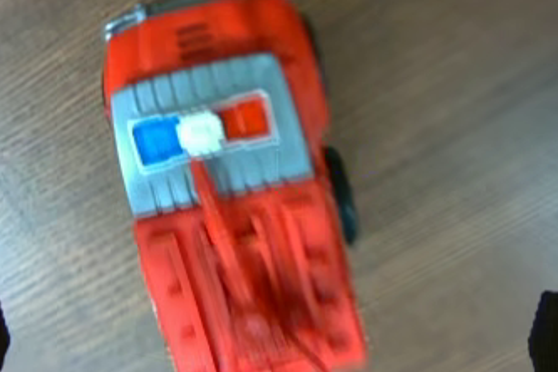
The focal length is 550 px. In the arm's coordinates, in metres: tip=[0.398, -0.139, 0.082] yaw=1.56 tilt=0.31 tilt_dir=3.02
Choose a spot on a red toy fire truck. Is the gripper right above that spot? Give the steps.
Red toy fire truck: pixel (235, 183)
Spot straight below the gripper: (262, 259)
Error right in the picture ≈ -0.006 m
Error up in the picture ≈ 0.017 m
Picture right, in the arm's axes = (cos(yaw), sin(yaw)) = (cos(1.56), sin(1.56)) = (0.011, 1.000)
Picture up, in the arm's axes = (-sin(yaw), cos(yaw)) = (-1.000, 0.011)
Move = error right × picture right + error up × picture up = -0.006 × (0.011, 1.000) + 0.017 × (-1.000, 0.011) = (-0.017, -0.006) m
Target = tip + move = (0.398, -0.139) + (-0.017, -0.006) = (0.381, -0.145) m
Length of the move = √((-0.017)² + (-0.006)²) = 0.018 m
Lined up (within 0.02 m)? 0.018 < 0.02, so yes
